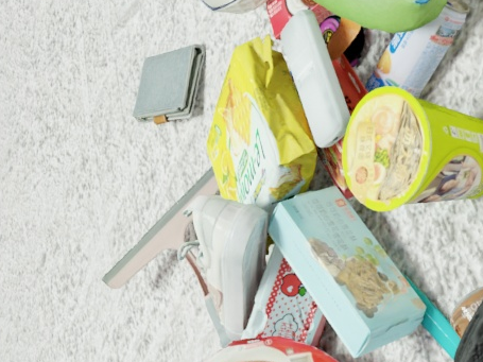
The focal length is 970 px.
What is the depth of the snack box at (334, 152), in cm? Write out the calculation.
Endpoints: (351, 64), (334, 184)
Real size ≈ 12.7 cm
Size in the image = √((351 − 334)² + (184 − 64)²) = 121 px
Distance = focal length × real size / size in the image = 970 × 12.7 / 121 = 101.8 cm
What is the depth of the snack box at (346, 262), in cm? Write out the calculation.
Endpoints: (296, 195), (396, 341)
Real size ≈ 17.8 cm
Size in the image = √((396 − 296)² + (341 − 195)²) = 177 px
Distance = focal length × real size / size in the image = 970 × 17.8 / 177 = 97.5 cm
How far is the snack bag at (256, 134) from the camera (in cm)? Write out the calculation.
Endpoints: (235, 47), (287, 199)
Real size ≈ 17.9 cm
Size in the image = √((287 − 235)² + (199 − 47)²) = 161 px
Distance = focal length × real size / size in the image = 970 × 17.9 / 161 = 107.8 cm
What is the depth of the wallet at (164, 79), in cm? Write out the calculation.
Endpoints: (169, 51), (168, 122)
Real size ≈ 9.8 cm
Size in the image = √((169 − 168)² + (122 − 51)²) = 71 px
Distance = focal length × real size / size in the image = 970 × 9.8 / 71 = 133.9 cm
